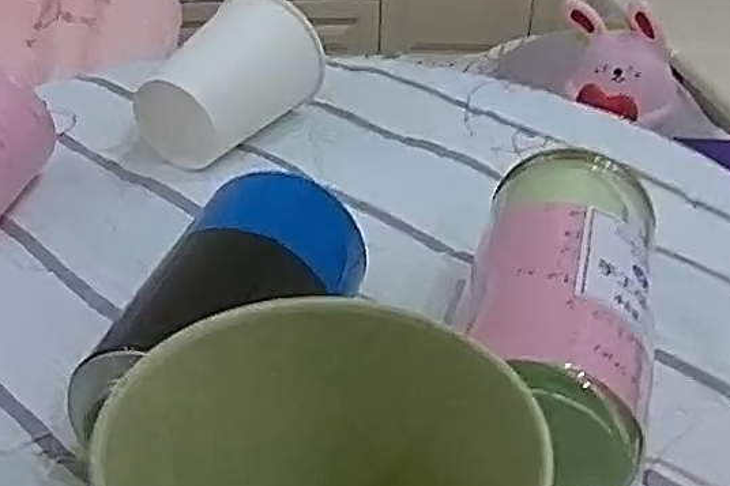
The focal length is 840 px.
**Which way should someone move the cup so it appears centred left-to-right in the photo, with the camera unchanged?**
right

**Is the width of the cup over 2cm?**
yes

